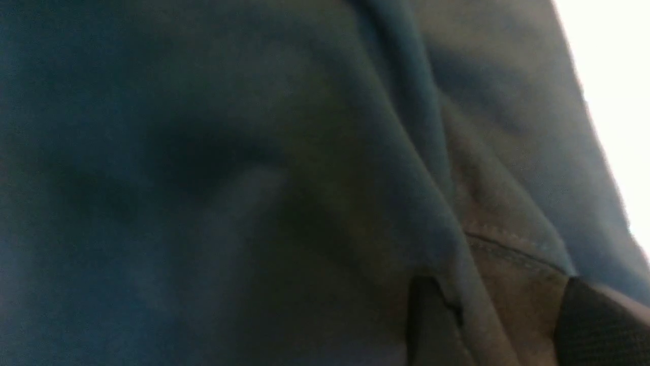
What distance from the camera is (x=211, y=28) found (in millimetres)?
124

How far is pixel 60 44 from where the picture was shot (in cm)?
11.8

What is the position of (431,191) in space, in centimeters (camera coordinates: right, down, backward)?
(2.4, 0.4, -12.2)

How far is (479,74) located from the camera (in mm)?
131

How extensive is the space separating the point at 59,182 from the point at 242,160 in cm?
4.4

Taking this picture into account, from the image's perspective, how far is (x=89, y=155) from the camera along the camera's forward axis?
0.391 feet

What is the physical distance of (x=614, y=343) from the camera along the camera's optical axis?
9.5 centimetres

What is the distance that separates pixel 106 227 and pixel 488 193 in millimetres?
97

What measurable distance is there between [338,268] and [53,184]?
0.238ft

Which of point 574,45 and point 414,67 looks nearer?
point 414,67

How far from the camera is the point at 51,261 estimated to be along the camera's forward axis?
4.51 inches

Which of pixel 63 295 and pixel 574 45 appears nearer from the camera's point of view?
pixel 63 295

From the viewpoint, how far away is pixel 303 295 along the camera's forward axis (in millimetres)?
120

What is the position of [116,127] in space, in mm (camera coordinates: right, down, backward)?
(-55, -11, -120)

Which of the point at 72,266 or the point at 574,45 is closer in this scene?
the point at 72,266

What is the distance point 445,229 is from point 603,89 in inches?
3.46

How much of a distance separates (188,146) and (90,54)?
0.105 ft

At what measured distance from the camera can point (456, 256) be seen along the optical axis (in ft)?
0.391

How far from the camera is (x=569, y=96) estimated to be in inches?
5.39

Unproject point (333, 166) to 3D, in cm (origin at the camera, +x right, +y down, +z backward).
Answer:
(-0.1, -0.2, -12.4)

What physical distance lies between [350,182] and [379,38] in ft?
0.128
